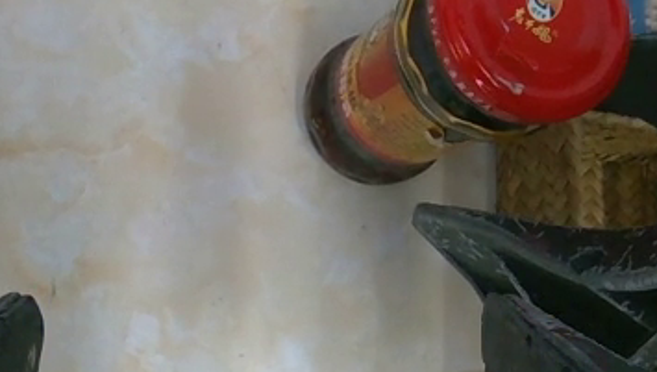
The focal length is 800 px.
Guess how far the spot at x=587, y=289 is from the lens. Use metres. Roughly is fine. approximately 0.20 metres
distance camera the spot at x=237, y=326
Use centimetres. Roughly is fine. approximately 34 centimetres
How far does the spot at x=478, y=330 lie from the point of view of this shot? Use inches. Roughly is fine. approximately 15 inches
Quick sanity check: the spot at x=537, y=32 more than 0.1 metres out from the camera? yes
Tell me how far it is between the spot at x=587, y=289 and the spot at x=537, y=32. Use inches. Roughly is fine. approximately 3 inches
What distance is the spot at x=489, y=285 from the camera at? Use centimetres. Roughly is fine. approximately 25 centimetres
